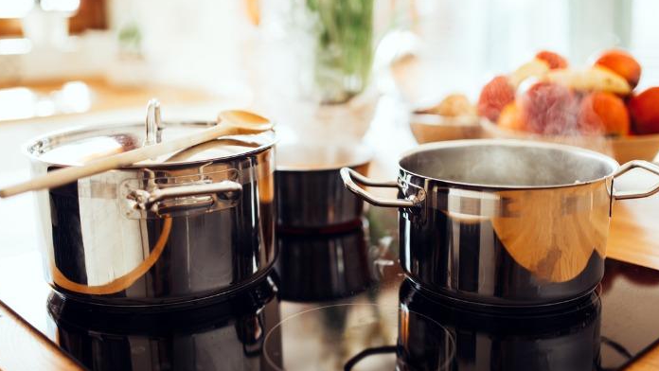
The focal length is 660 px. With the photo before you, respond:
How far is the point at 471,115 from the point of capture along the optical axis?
3.75 feet

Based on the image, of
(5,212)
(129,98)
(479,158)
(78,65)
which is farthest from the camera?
(78,65)

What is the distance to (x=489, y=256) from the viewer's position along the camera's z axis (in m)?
0.55

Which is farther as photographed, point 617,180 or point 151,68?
point 151,68

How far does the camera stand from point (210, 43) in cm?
288

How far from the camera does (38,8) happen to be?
9.04 feet

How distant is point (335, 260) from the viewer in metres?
0.75

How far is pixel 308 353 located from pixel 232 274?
0.11 m

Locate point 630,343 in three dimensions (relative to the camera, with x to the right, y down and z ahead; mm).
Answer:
(244, 128, 530)

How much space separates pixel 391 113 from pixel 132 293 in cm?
122

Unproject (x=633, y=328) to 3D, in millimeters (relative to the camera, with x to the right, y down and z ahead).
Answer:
(259, 122, 557)

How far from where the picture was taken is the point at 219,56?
2884 mm

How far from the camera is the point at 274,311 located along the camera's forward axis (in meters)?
0.61

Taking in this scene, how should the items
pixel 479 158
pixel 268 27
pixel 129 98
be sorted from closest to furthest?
1. pixel 479 158
2. pixel 268 27
3. pixel 129 98

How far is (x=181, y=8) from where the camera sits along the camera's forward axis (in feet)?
9.47

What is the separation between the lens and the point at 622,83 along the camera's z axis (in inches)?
37.1

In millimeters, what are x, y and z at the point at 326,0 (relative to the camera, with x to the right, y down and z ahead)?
(-7, -400, 1425)

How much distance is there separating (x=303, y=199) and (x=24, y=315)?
0.34m

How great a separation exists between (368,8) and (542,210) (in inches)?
40.7

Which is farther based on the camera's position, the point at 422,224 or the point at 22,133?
the point at 22,133

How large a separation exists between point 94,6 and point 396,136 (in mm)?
2121

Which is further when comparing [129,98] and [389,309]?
[129,98]

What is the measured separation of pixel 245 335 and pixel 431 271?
6.8 inches
